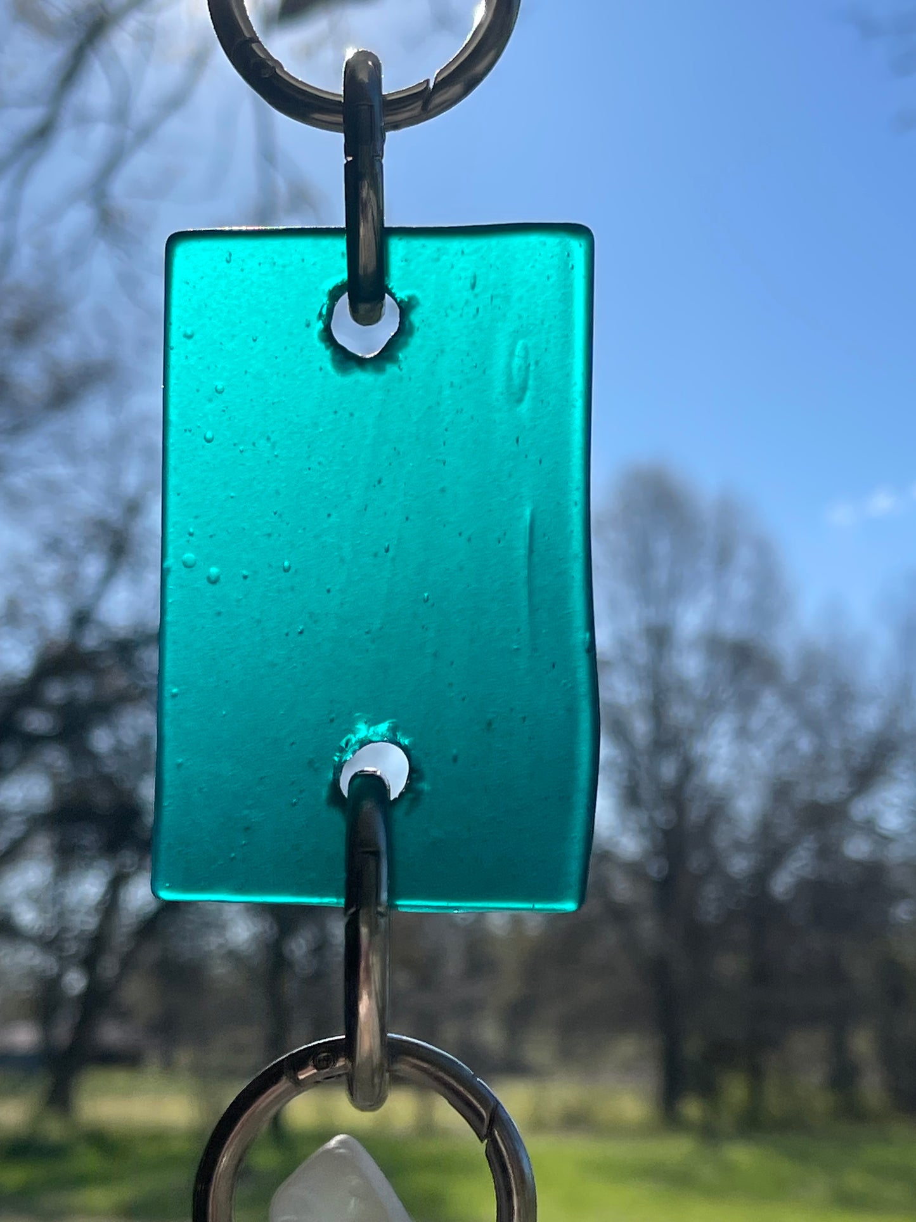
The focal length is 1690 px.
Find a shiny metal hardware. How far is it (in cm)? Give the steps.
Pixel: (367, 942)
Opposite edges: (366, 1111), (367, 771)
Size in the image = sqrt((367 - 366)^2 + (1111 - 771)^2) = 340 px
Real size ≈ 2.5 cm
Depth = focal length * real size / size in the image = 1690 * 2.5 / 340 = 12.4 cm
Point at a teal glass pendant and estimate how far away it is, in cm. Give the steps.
Pixel: (379, 567)
Opposite edges: (388, 230), (393, 904)
Size in the image = sqrt((393 - 388)^2 + (904 - 230)^2) = 674 px
Real size ≈ 5.5 cm
Depth = focal length * real size / size in the image = 1690 * 5.5 / 674 = 13.8 cm
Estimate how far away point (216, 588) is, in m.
0.138
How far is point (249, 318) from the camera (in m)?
0.140
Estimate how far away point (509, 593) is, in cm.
13.7
